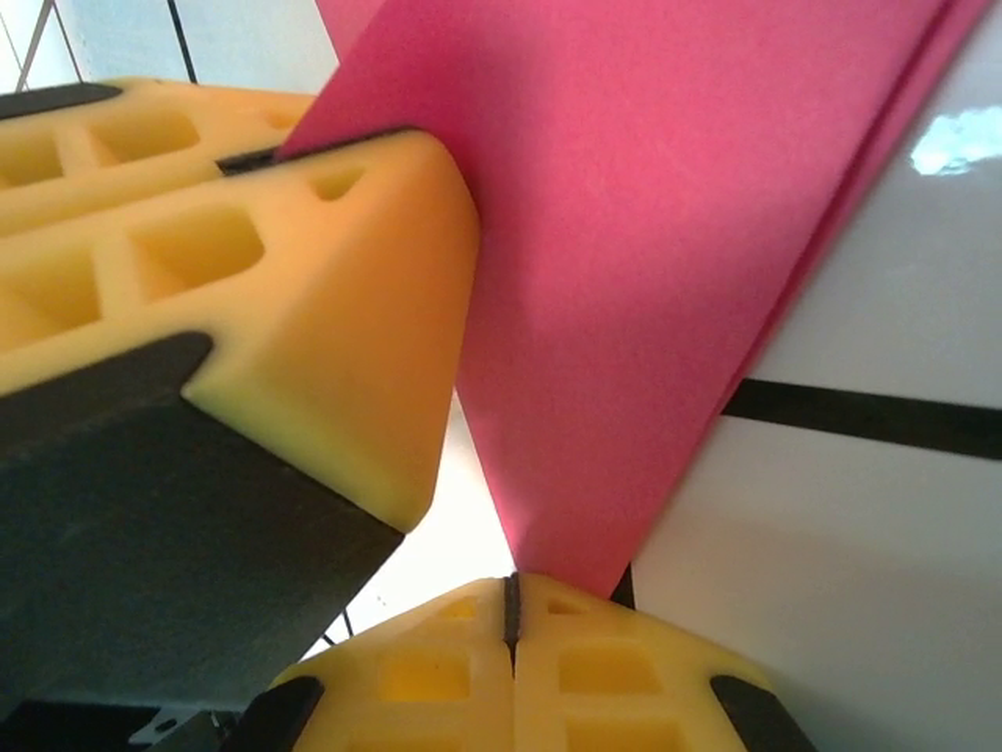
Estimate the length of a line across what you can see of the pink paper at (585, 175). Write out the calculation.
Actual size ≈ 4.8 cm
Edge pixels: (363, 32), (786, 304)
Apparent size = √((786 − 363)² + (304 − 32)²) = 503 px
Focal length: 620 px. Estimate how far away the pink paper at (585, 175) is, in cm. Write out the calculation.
Distance from the camera = focal length × actual size ÷ apparent size = 620 × 4.8 ÷ 503 = 5.9 cm
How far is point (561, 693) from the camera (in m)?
0.06
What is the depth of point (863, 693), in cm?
5.7
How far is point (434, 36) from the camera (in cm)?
6.1
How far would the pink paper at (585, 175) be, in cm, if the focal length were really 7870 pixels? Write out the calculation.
Distance from the camera = focal length × actual size ÷ apparent size = 7870 × 4.8 ÷ 503 = 75.1 cm
